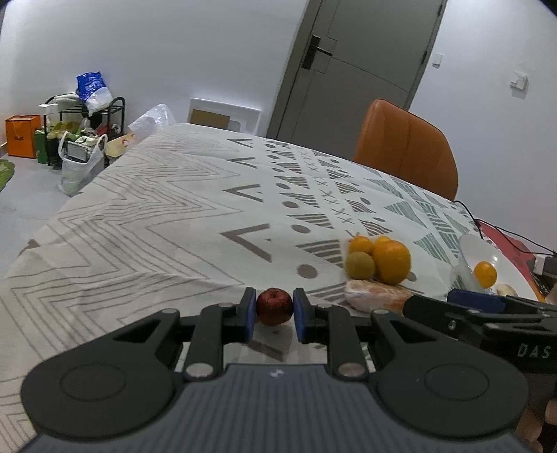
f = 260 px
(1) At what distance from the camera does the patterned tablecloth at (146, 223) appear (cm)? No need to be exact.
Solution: approximately 20 centimetres
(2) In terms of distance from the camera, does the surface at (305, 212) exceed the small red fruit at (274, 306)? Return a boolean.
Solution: true
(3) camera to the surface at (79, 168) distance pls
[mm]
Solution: approximately 1141 millimetres
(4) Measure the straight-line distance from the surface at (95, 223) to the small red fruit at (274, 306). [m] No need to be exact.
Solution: approximately 0.17 metres
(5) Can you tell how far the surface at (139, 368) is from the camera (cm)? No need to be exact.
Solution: approximately 5 centimetres
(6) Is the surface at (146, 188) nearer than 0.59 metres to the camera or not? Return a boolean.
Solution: true
